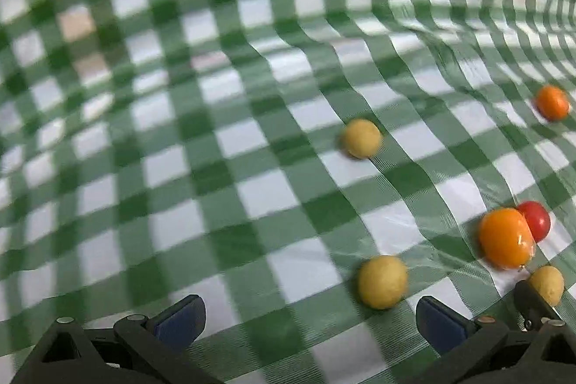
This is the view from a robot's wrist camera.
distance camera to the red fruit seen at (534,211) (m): 0.184
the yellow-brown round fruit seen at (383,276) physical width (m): 0.026
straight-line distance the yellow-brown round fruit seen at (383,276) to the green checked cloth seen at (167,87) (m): 0.237
